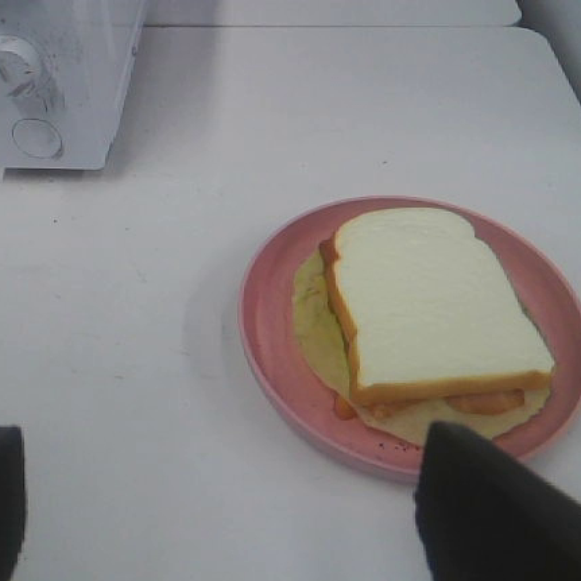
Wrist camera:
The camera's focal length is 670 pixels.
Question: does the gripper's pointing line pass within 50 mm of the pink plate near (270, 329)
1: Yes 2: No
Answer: 2

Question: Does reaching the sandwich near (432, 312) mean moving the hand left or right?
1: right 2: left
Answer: 1

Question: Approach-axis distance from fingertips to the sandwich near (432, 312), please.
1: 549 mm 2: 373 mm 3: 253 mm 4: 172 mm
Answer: 3

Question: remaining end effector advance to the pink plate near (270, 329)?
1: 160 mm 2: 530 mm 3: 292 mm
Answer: 3

